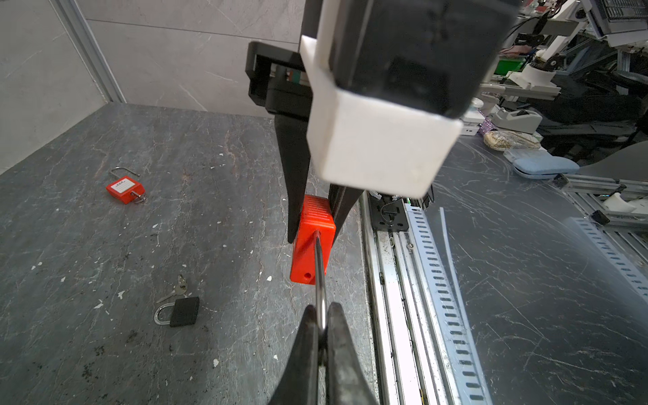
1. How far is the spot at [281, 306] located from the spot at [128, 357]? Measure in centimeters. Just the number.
18.5
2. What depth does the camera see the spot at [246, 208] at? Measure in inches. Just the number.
17.4
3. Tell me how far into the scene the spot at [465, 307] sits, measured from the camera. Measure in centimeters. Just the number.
34.7
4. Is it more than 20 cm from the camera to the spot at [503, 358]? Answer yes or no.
yes
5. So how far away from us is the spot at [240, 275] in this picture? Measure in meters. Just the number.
0.351
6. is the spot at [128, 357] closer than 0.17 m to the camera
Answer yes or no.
no
